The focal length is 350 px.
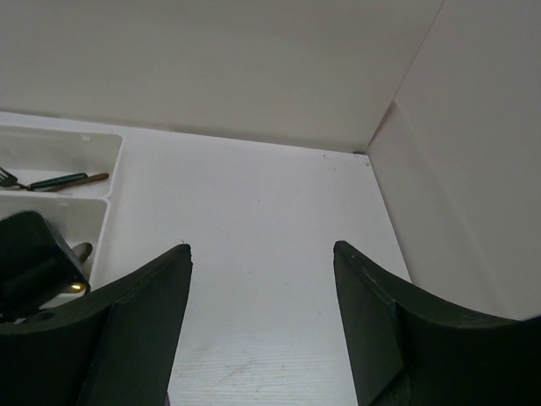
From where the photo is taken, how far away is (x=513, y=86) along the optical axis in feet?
1.43

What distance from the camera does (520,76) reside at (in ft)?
1.40

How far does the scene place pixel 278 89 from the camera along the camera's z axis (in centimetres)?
67.4

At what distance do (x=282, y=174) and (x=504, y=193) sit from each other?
0.39 metres

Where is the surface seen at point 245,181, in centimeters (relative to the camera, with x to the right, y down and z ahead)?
(-4.7, -4.2, 67.2)

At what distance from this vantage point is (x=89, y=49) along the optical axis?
0.59 metres

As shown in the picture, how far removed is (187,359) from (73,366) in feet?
1.39

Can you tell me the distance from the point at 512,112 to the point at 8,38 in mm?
764

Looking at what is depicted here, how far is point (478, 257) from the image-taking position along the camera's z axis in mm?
475

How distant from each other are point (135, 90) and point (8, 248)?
0.50 metres

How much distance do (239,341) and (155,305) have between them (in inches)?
15.78

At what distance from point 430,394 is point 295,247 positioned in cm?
53.4

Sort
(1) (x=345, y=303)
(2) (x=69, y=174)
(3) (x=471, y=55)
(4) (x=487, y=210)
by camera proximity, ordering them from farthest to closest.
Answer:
(2) (x=69, y=174)
(3) (x=471, y=55)
(4) (x=487, y=210)
(1) (x=345, y=303)

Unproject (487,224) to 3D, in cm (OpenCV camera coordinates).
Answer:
(29.5, 3.0, 46.3)

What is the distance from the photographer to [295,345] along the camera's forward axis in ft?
1.59

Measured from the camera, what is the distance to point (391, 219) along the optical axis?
68.9 cm

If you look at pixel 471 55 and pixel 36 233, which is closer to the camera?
pixel 36 233

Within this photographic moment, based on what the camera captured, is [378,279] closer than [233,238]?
Yes

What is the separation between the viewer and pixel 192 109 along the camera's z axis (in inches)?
27.42

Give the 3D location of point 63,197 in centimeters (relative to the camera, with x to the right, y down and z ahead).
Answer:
(-27.1, -0.7, 45.3)

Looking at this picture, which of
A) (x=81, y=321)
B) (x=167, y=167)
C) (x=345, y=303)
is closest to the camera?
(x=81, y=321)

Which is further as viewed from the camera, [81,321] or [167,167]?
[167,167]

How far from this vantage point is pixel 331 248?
1.997 feet
